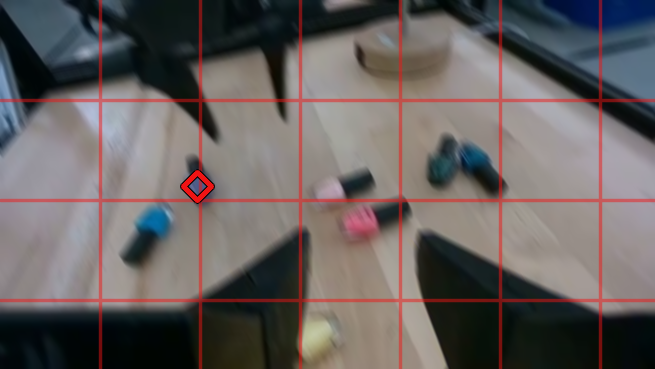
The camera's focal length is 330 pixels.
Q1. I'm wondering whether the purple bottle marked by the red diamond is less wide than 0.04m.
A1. yes

